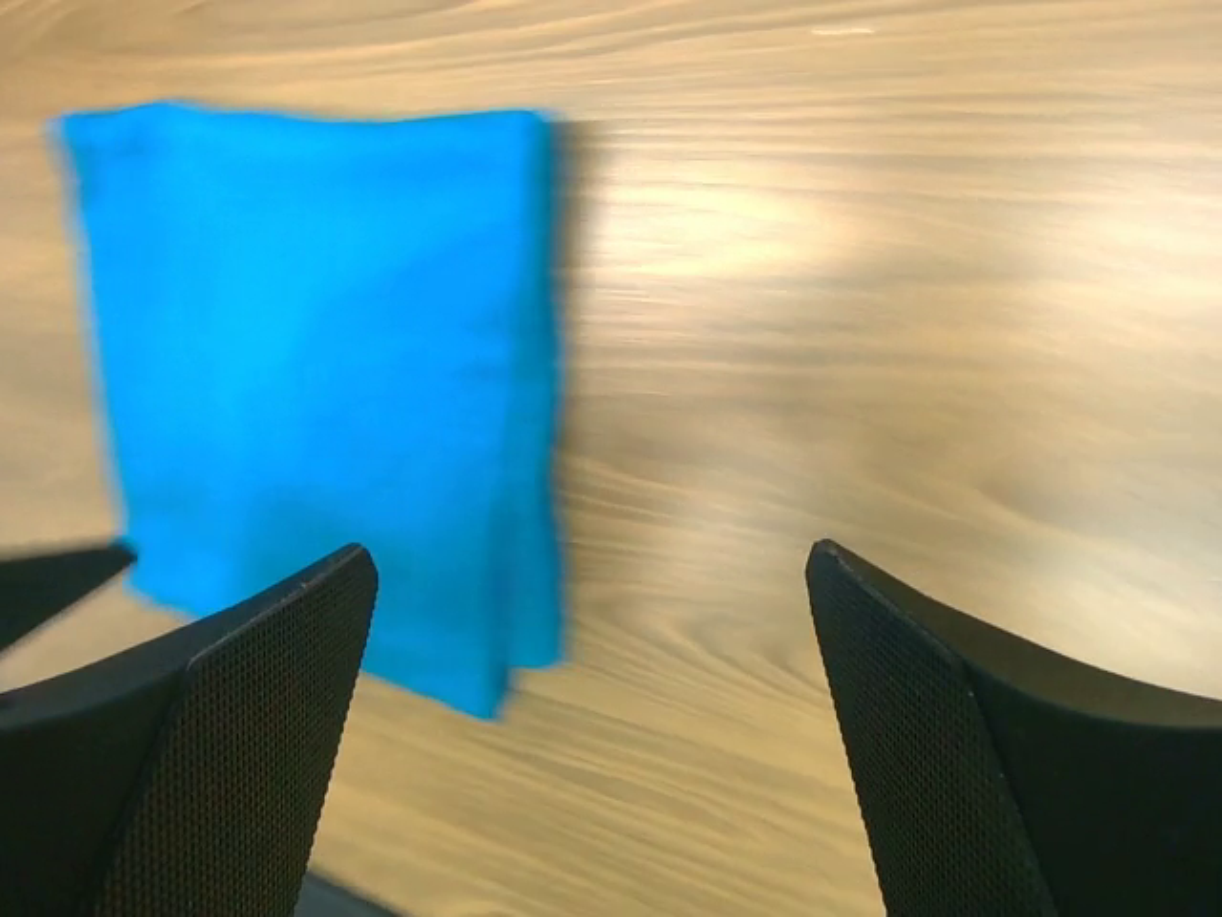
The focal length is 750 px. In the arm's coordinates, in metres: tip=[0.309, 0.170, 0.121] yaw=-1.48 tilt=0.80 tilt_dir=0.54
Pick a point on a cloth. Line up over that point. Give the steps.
Cloth: pixel (325, 319)
Spot straight below the gripper: (729, 472)
Error right in the picture ≈ -0.148 m
Error up in the picture ≈ 0.052 m
Picture right, in the arm's axes = (cos(yaw), sin(yaw)) = (cos(-1.48), sin(-1.48)) = (0.091, -0.996)
Picture up, in the arm's axes = (-sin(yaw), cos(yaw)) = (0.996, 0.091)
Move = error right × picture right + error up × picture up = -0.148 × (0.091, -0.996) + 0.052 × (0.996, 0.091) = (0.038, 0.152) m
Goal = tip + move = (0.309, 0.170) + (0.038, 0.152) = (0.347, 0.322) m
Distance to move = √(0.038² + 0.152²) = 0.157 m
Lined up before the move (within 0.02 m)? 0.157 ≥ 0.02, so no
